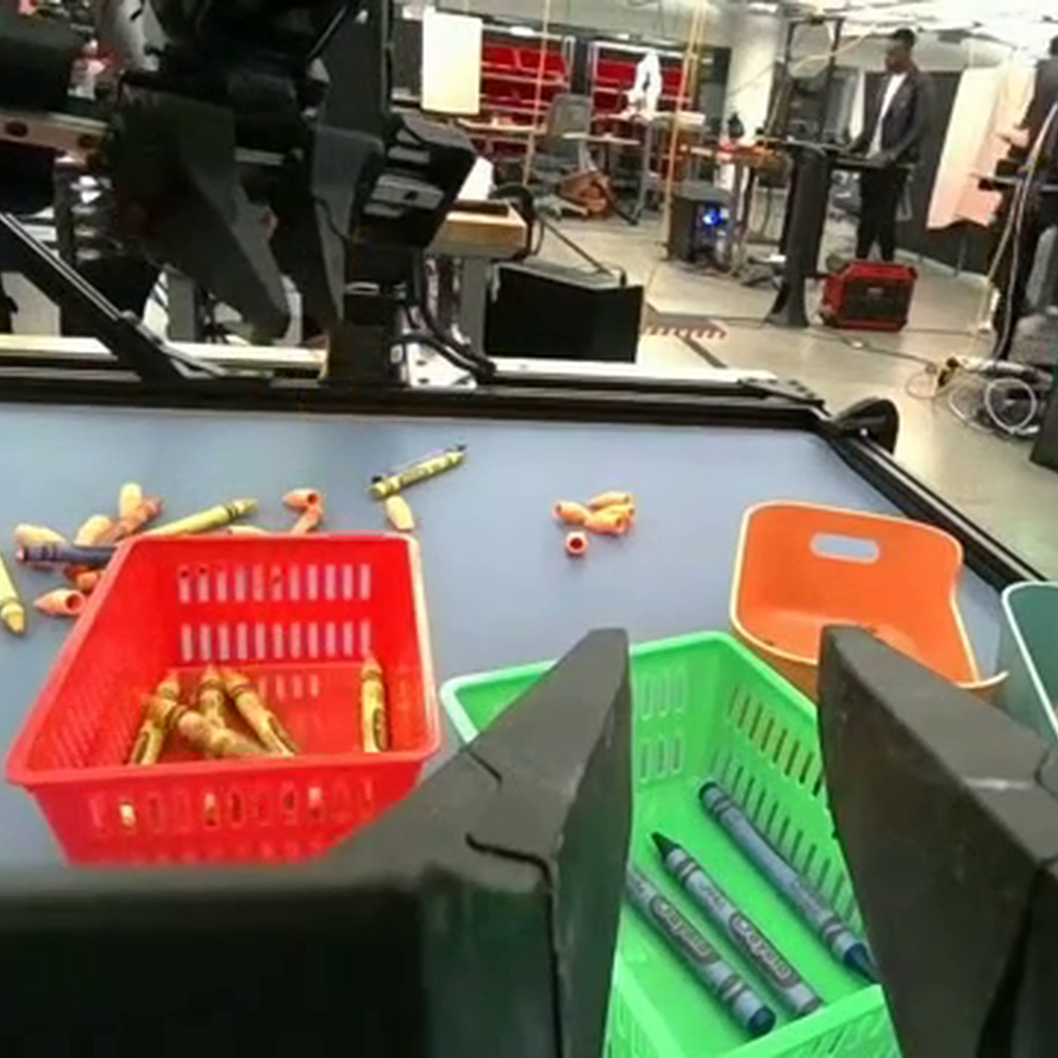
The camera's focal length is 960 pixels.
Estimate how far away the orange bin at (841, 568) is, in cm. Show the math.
Real span ≈ 10.2 cm
Edge pixels: (733, 599), (953, 599)
Span in the image = 953 - 733 = 220 px
Depth = focal length * real span / span in the image = 960 * 10.2 / 220 = 44.5 cm
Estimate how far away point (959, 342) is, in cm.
536.0
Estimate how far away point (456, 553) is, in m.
0.522
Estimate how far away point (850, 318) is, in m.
5.349
